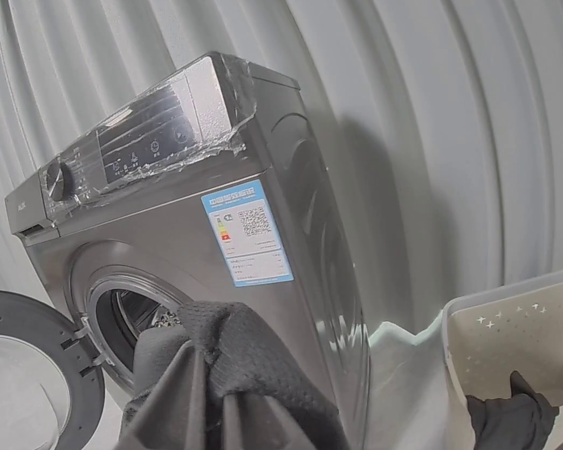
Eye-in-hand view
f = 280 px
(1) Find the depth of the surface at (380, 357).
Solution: 87.8 centimeters
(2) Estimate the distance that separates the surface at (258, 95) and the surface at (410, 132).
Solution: 58.1 centimeters
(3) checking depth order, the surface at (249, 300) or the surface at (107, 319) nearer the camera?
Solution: The surface at (249, 300)
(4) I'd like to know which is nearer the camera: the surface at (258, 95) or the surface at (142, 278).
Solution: The surface at (258, 95)
